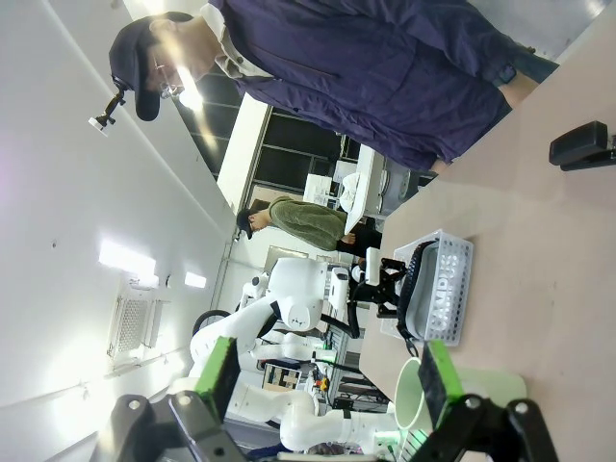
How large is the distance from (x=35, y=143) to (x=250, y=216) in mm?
1659

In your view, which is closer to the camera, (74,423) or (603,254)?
(603,254)

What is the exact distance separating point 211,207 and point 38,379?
349.2 cm

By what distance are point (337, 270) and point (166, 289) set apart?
338.7cm

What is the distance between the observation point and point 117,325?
2.625 meters

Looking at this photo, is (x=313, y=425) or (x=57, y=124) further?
(x=57, y=124)

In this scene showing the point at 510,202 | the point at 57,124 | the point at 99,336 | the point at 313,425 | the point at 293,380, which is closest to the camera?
the point at 510,202

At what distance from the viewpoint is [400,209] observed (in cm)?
115.4

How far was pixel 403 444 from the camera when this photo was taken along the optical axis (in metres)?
0.919

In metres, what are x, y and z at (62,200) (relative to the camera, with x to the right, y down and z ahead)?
(-1.508, -0.230, 1.747)

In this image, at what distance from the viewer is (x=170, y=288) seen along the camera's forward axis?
3765 millimetres

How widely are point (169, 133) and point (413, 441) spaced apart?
3195 mm

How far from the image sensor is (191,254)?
13.996ft

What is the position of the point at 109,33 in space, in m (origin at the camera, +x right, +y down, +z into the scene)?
(-1.284, -1.322, 1.700)

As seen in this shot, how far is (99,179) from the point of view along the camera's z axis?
2120 millimetres

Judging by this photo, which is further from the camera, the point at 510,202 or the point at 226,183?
the point at 226,183

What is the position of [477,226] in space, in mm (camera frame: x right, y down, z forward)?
(316, -21, 597)

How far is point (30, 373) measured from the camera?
4.878 ft

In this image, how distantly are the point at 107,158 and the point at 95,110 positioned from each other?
0.391m

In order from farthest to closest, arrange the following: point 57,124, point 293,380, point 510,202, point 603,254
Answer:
point 293,380 > point 57,124 > point 510,202 > point 603,254

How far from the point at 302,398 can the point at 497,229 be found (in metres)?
0.788

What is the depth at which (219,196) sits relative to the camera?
16.747ft

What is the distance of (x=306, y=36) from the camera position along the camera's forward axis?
588 mm
